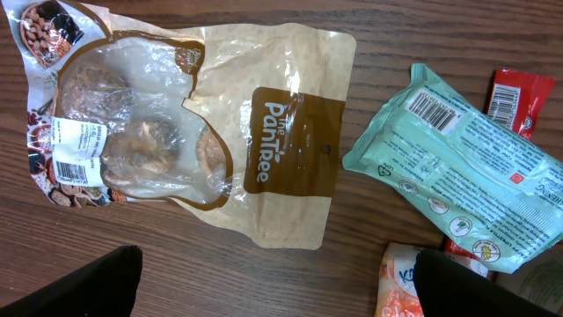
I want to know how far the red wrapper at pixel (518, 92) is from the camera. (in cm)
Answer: 17.8 cm
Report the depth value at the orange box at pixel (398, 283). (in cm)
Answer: 18.8 cm
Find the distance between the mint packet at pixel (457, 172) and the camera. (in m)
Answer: 0.169 m
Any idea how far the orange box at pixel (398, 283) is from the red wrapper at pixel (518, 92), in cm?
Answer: 14.5 cm
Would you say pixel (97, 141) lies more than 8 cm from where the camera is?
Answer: Yes
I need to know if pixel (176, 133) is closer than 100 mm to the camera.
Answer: No
